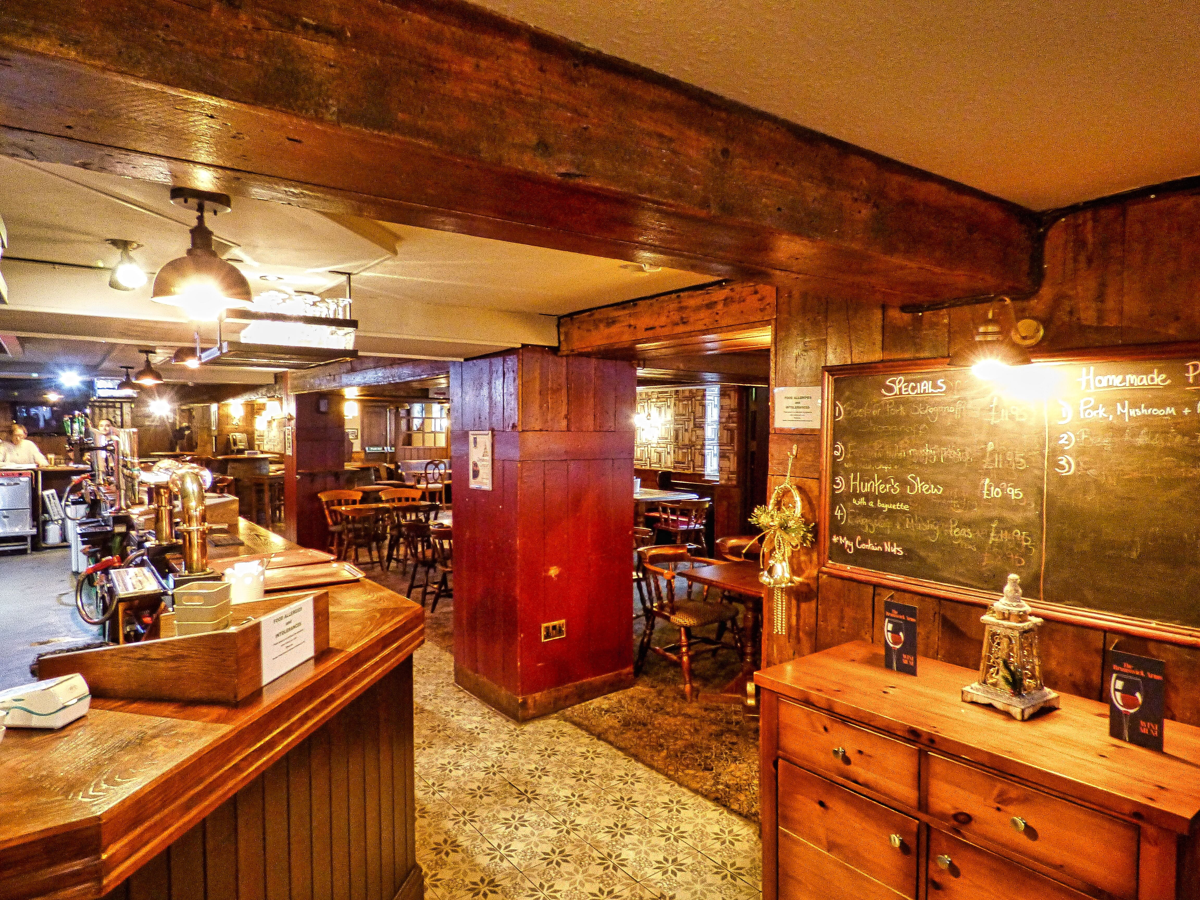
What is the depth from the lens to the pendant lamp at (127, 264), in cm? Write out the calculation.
Opposite edges: (126, 239), (126, 290)
Real size parallel to the image plane: about 15.7 cm
Apparent size = 290 - 239 = 51 px
Focal length: about 690 px
Depth = focal length * real size / apparent size = 690 * 15.7 / 51 = 212.4 cm
